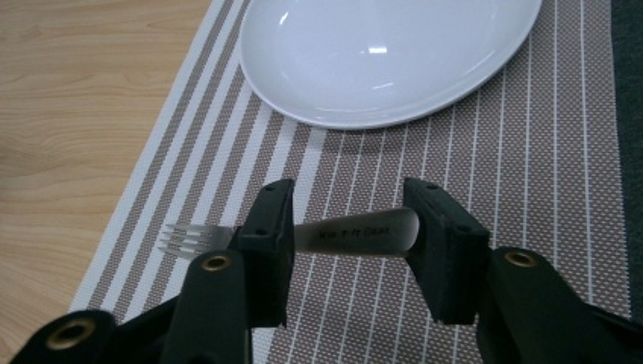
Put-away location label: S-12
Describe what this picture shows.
A gripper with black fingers is positioned around the handle of a fork lying on a striped placemat, with a white plate nearby.
Guess how far point (99, 75) is from the lens. (in centimetres) No need to be exact. Format: JSON
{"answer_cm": 32}
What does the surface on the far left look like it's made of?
It looks like light wood or a wood-grain laminate.
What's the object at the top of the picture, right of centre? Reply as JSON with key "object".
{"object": "white plate"}
From where the camera stands, is the fork at pixel (304, 237) or the white plate at pixel (378, 61) closer? Format: JSON
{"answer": "fork"}
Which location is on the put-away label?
Location S-12
Could you estimate how far point (526, 138) is from the camera, in centimetres? No need to be exact. Format: JSON
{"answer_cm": 18}
